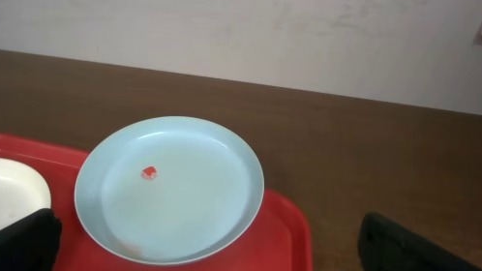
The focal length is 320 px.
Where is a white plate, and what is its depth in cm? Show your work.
Position in the image: (169, 186)
Edge pixels: (75, 191), (262, 191)
Size in pixels = 262 - 75 = 187 px
Actual size ~ 18.3 cm
Distance from the camera = focal length * actual size / size in pixels = 320 * 18.3 / 187 = 31.3 cm
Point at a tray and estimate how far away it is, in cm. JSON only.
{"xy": [264, 260], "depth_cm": 27.6}
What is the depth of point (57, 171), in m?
0.360
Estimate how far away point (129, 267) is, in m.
0.261
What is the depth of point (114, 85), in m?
0.575
